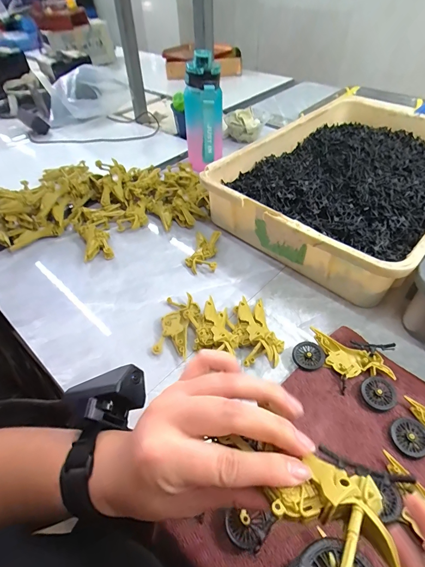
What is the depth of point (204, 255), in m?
0.533
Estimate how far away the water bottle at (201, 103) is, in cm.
68.2
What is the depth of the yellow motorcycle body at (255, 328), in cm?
42.3
